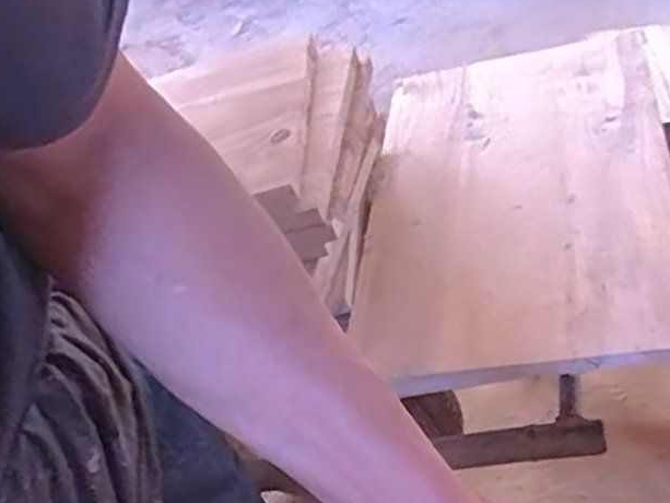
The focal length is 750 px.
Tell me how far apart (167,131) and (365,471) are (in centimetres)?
17.2

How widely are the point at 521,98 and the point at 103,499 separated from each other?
648 mm

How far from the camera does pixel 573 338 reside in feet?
1.832

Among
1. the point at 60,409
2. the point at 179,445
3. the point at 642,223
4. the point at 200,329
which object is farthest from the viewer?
the point at 642,223

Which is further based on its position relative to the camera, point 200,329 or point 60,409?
point 60,409

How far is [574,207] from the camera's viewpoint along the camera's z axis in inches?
27.00

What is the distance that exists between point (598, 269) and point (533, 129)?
240 mm

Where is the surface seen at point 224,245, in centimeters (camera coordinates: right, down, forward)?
(-4.7, -0.1, 33.8)

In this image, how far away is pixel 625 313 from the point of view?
569 millimetres

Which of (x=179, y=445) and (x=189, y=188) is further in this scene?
(x=179, y=445)

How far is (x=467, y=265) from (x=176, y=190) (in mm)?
401

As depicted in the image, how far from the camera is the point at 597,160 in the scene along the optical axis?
29.00 inches

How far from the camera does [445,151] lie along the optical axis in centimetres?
82.8

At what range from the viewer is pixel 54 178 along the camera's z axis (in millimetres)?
320

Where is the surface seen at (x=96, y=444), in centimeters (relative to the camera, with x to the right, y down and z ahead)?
(-12.7, 10.5, 40.7)

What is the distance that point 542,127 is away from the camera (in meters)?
0.804

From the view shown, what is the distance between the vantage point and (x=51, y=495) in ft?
1.223

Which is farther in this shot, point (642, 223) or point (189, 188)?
point (642, 223)

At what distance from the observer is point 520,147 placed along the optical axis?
0.789 meters

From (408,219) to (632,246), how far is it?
0.738 ft

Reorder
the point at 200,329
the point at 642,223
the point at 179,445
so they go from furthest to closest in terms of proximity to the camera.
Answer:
1. the point at 642,223
2. the point at 179,445
3. the point at 200,329

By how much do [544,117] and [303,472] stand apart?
1.917ft

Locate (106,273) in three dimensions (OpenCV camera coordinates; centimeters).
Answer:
(-9.5, 1.1, 33.1)
